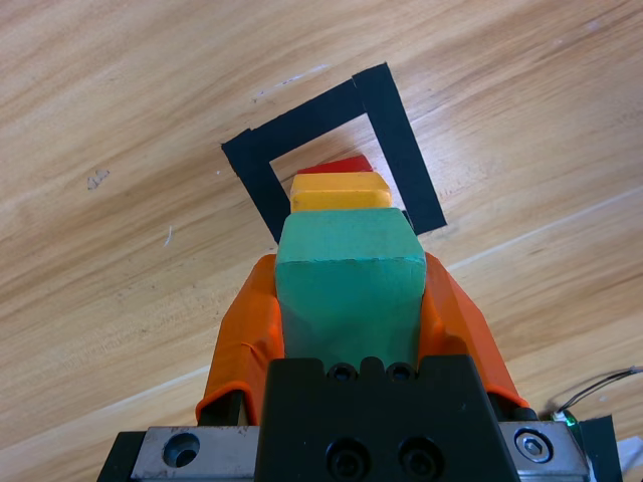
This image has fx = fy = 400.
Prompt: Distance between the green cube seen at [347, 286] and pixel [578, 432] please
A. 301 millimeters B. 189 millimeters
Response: A. 301 millimeters

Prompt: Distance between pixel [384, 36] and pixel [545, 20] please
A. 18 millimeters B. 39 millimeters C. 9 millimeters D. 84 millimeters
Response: D. 84 millimeters

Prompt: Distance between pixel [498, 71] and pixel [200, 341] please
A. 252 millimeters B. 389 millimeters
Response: A. 252 millimeters

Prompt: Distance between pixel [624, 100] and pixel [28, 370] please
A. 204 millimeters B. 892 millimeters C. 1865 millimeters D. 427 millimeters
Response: D. 427 millimeters

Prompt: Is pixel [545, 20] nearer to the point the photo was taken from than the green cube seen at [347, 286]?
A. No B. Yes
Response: A. No

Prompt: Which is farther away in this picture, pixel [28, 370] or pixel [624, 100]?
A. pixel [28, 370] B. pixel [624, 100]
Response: A. pixel [28, 370]

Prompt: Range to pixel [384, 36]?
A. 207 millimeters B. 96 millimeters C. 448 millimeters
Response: A. 207 millimeters

